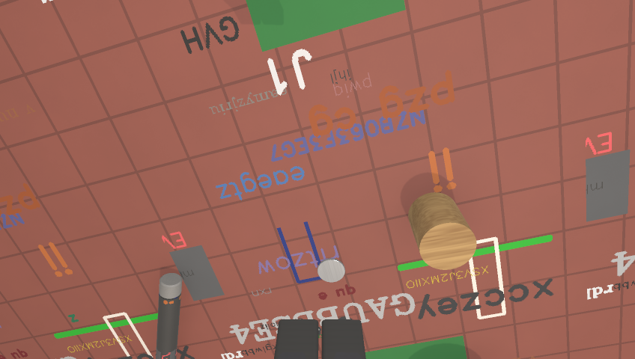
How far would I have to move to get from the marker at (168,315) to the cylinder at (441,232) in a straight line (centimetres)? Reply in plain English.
Roughly 21.2cm.
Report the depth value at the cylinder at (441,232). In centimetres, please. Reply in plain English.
23.5cm from the camera.
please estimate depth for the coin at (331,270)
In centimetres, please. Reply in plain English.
Depth: 29.7cm.
